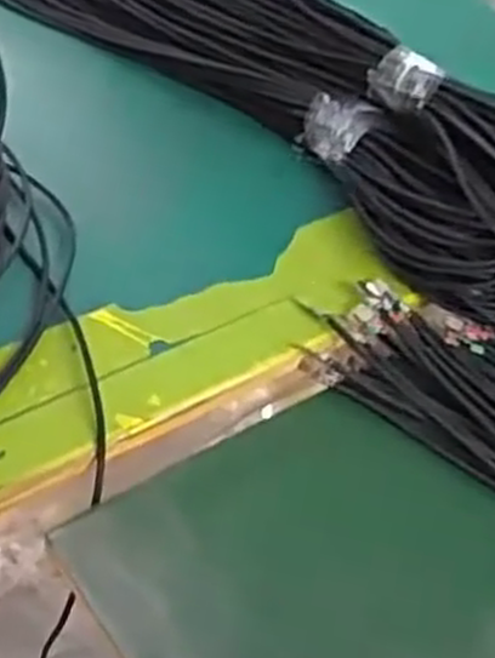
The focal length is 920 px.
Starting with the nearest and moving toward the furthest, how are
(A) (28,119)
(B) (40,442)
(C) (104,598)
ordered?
1. (C) (104,598)
2. (B) (40,442)
3. (A) (28,119)

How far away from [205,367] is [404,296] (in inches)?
5.58

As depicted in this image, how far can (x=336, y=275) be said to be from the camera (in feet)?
1.946

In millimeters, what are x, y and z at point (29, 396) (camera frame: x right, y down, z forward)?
(-120, 37, 492)

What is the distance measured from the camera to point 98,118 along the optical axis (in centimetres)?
69.3

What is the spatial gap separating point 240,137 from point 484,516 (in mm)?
321

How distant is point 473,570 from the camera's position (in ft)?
1.676

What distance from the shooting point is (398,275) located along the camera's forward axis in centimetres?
60.5

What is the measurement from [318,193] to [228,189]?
69mm

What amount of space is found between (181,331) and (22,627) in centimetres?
35.4

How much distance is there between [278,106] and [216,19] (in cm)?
8.3

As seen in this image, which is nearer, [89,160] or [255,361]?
[255,361]

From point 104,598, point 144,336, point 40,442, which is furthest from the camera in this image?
point 144,336

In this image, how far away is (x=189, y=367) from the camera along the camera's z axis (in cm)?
53.1

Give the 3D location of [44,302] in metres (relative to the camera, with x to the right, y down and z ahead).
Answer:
(-0.120, -0.016, 0.530)

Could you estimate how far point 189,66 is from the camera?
674 millimetres

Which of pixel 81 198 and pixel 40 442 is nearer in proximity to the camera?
pixel 40 442

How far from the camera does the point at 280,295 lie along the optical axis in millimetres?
576

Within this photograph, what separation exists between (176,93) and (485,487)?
0.356 metres

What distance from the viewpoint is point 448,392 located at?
22.07 inches

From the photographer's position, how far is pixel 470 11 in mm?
809

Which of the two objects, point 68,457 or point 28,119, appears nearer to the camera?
point 68,457

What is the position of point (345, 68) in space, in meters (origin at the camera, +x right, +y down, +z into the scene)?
(0.065, -0.178, 0.648)
